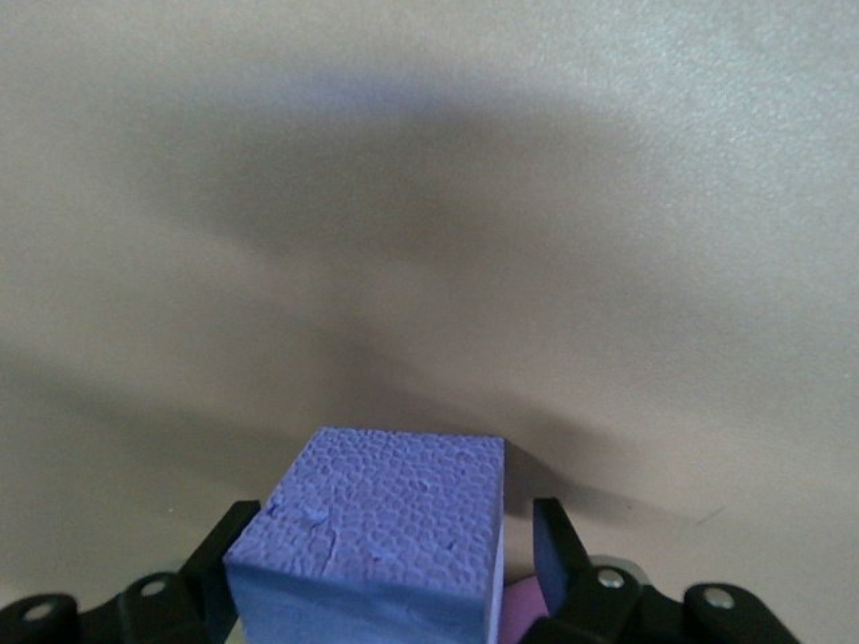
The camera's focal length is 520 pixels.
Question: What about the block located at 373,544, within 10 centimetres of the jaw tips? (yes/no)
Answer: Yes.

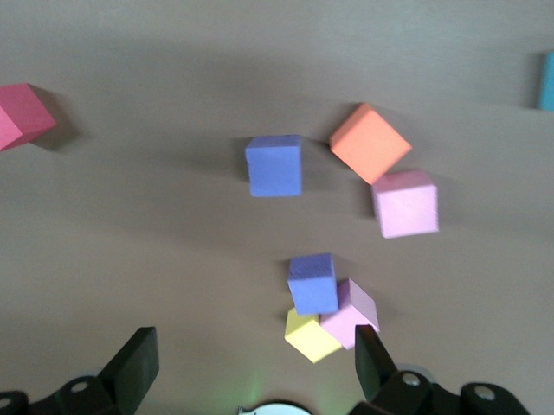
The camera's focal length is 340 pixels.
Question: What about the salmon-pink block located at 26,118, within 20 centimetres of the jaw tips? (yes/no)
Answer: No.

